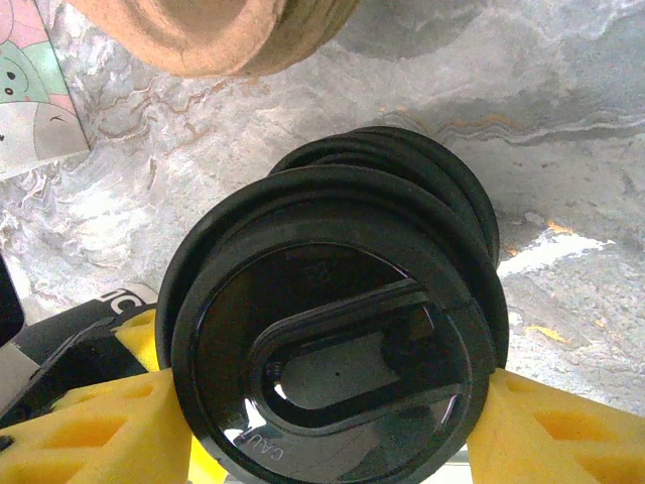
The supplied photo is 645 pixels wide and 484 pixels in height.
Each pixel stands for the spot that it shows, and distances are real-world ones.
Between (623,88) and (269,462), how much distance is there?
13.2cm

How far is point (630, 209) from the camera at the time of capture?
11.6 centimetres

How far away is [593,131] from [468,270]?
65 mm

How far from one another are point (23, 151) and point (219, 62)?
20.9cm

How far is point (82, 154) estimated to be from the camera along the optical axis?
0.268 m

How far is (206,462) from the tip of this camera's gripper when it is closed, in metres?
0.051

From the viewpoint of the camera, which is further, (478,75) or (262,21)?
(478,75)

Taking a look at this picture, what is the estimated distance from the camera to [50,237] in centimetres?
35.6

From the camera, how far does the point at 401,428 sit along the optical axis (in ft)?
0.279

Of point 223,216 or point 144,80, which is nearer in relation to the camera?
point 223,216

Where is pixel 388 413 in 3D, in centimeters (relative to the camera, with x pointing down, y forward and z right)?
(3.6, 8.3, 1.4)

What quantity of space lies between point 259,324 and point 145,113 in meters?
0.180

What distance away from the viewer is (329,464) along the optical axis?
8.9 centimetres

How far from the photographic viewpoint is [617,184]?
0.115 m

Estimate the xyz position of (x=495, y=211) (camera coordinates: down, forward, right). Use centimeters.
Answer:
(-1.1, 13.7, 6.0)

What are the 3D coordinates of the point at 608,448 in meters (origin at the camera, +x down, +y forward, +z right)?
(0.031, 0.059, 0.043)

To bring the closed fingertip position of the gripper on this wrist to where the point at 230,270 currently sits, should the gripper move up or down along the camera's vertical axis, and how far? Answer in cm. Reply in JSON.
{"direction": "up", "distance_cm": 3.0}

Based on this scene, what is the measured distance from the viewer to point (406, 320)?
0.078 meters

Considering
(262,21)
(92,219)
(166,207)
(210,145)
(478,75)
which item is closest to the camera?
(262,21)

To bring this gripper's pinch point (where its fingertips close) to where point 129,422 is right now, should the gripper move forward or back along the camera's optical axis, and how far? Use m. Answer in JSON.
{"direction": "back", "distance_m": 0.025}

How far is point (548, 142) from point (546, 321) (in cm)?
6.5

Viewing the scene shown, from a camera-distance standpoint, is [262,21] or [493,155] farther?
[493,155]

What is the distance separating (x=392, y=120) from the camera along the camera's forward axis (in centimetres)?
14.3

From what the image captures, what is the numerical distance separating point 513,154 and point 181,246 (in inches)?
4.12

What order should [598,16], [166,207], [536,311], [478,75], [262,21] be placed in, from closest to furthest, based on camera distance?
[262,21] < [598,16] < [478,75] < [536,311] < [166,207]

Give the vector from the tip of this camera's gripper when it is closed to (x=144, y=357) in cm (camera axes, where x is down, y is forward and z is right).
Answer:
(1.4, 7.4, -7.8)

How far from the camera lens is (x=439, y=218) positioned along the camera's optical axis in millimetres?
85
